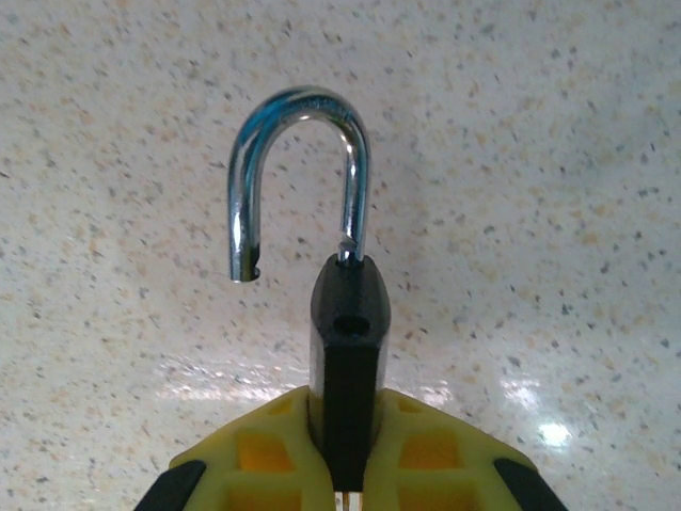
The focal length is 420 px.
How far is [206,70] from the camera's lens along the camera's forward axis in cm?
13.8

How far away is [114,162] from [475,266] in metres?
0.13

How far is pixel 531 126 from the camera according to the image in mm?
125

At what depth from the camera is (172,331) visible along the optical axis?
154 millimetres

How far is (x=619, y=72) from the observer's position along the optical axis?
119 mm

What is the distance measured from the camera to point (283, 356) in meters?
0.15

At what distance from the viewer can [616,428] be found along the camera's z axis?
133 mm

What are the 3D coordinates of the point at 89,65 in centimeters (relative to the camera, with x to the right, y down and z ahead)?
(-8.7, -6.6, 14.4)

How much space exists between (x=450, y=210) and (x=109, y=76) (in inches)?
4.91

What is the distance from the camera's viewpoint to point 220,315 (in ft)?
0.49

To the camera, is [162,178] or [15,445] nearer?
[162,178]

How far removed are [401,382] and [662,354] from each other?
81 mm

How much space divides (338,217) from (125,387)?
0.351 feet

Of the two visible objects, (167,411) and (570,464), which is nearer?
(570,464)

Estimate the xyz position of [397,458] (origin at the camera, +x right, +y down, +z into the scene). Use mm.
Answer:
(9, 32, 66)

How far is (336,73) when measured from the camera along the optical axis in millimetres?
131

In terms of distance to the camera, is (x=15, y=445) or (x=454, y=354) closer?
(x=454, y=354)
